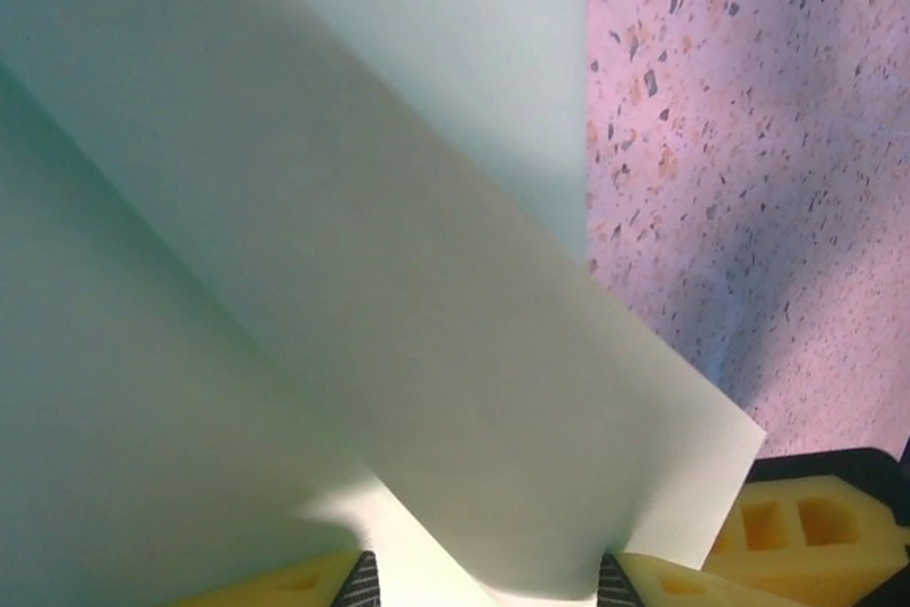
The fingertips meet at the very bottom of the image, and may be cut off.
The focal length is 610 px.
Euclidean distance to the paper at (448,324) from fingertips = 0.044 meters
